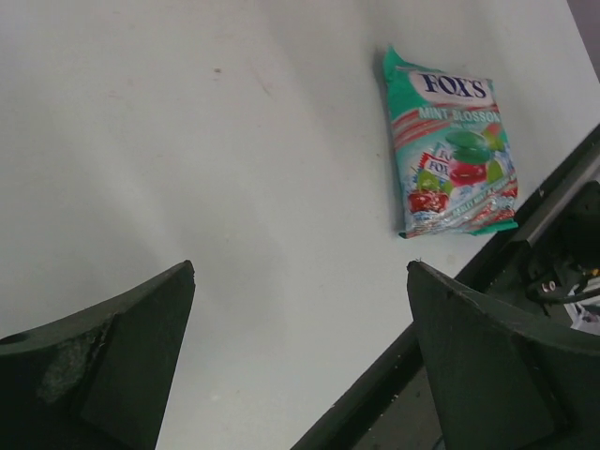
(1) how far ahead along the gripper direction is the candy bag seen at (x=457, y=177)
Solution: 145 mm.
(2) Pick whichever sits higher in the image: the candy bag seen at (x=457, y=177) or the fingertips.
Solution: The candy bag seen at (x=457, y=177).
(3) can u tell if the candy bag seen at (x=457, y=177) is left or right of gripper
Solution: Right.
